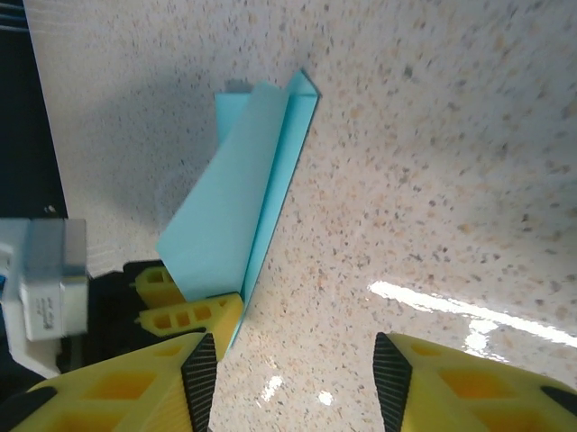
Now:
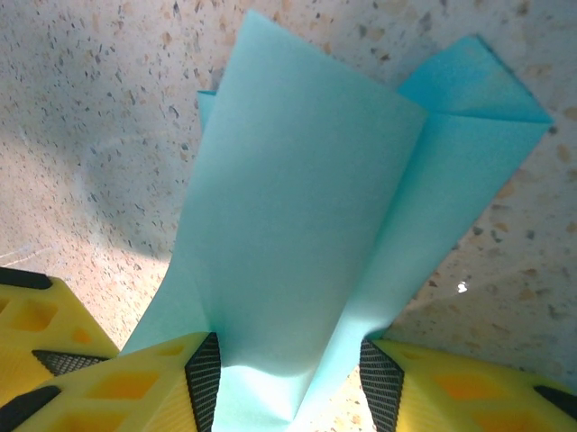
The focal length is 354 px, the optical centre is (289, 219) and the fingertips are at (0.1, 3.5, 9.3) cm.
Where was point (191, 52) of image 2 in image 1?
[244, 69]
